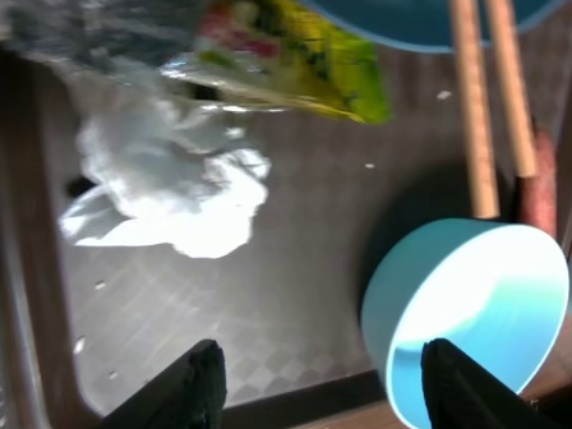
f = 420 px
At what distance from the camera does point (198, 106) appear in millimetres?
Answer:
139 mm
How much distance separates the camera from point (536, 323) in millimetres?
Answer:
231 mm
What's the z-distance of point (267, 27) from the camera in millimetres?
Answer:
140 mm
